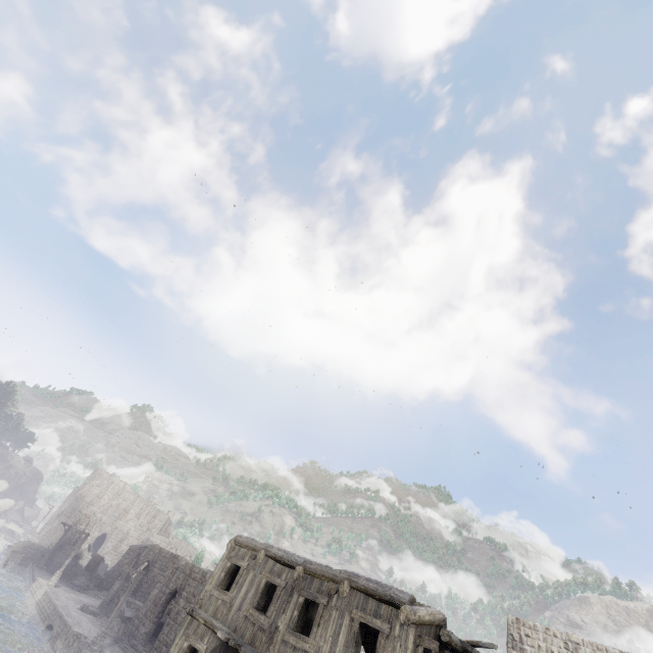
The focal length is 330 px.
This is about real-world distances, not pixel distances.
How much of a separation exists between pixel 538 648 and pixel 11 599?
43.9m

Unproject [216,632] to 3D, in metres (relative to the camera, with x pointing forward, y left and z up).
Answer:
(12.12, 4.07, -11.34)

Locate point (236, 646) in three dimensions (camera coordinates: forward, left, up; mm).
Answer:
(11195, 3096, -10968)

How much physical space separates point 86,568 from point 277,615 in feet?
170

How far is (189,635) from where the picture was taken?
12.6 metres

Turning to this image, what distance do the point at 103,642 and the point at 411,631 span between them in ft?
87.4

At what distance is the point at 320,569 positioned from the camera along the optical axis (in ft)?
38.8

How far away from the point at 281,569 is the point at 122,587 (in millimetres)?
33610

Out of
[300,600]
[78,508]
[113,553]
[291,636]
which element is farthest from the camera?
[113,553]

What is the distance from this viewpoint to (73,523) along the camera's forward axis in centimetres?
4653

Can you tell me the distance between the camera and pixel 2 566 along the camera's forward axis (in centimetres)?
4003

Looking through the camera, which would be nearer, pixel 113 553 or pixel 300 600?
pixel 300 600

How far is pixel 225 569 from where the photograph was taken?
46.2ft

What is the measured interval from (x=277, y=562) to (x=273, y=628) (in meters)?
2.07

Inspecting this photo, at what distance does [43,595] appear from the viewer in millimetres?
29953

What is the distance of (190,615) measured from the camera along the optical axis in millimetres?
13242

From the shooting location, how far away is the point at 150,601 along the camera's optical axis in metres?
30.0

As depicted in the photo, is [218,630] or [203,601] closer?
[218,630]

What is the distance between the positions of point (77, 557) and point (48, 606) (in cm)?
2679

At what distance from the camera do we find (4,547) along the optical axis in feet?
142

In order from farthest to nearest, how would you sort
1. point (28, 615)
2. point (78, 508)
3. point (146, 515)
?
1. point (146, 515)
2. point (78, 508)
3. point (28, 615)

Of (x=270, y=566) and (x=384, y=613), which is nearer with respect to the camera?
(x=384, y=613)

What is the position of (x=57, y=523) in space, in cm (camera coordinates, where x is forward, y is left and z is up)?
(5538, 4560, -3348)
